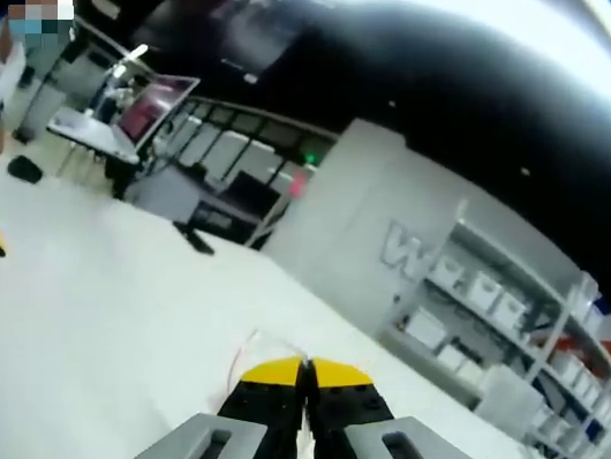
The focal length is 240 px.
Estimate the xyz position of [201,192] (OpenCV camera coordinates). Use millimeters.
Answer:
(-1015, -377, 2215)

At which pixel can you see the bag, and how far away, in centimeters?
(253, 345), 39.0 centimeters

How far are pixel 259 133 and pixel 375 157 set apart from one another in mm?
2381

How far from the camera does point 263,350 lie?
399 mm

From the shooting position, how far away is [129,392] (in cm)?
14.9

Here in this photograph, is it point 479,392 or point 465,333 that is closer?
point 479,392

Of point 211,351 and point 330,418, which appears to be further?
point 211,351

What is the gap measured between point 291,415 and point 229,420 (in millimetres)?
19

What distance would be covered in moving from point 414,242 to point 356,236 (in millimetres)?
683

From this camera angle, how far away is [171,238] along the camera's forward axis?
585mm

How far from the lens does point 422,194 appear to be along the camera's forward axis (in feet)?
8.71

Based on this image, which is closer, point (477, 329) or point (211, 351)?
point (211, 351)

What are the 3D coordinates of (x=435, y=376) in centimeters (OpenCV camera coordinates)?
(131.9, 144.9, 186.6)

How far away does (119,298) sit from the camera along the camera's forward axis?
0.26 m

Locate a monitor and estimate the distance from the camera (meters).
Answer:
[158,103], 0.507 meters

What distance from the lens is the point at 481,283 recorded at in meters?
1.68

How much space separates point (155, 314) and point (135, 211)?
1.370 ft

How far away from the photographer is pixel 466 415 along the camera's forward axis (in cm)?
56.4

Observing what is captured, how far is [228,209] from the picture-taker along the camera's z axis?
259.3 cm
